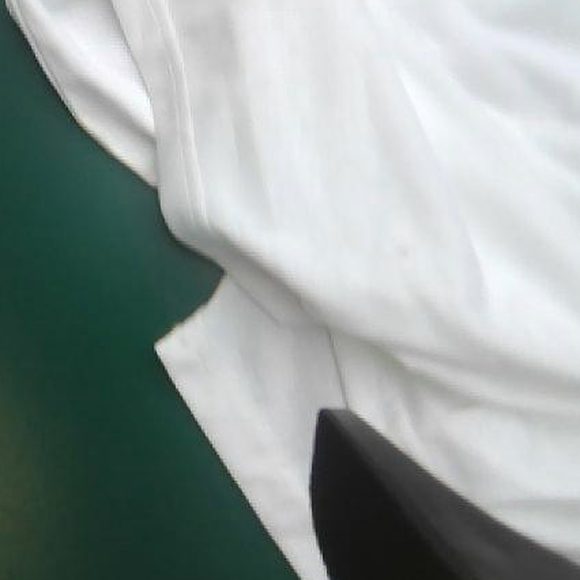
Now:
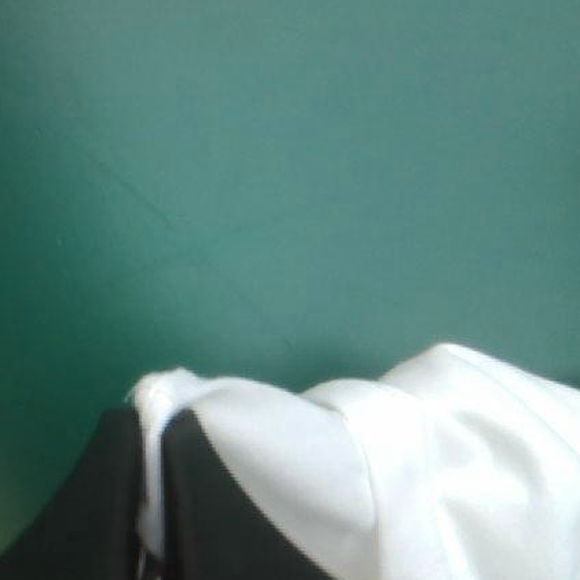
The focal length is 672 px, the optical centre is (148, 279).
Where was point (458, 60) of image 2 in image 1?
out of view
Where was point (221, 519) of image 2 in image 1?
on the gripper
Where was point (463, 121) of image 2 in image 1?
out of view
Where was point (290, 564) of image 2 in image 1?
on the gripper
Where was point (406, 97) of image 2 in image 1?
out of view
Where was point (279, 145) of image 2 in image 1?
out of view
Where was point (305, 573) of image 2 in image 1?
on the gripper
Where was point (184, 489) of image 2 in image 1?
on the gripper
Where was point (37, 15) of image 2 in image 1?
out of view
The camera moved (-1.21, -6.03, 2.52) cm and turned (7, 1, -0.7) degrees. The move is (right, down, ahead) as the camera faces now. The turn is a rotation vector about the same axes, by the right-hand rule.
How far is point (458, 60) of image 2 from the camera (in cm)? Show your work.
Match in image 1: out of view, so can't triangulate
Depth by eye ~ 27.2 cm
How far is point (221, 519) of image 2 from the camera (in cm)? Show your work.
Match in image 1: it moves with the camera, so can't triangulate
Depth by eye ~ 8.1 cm
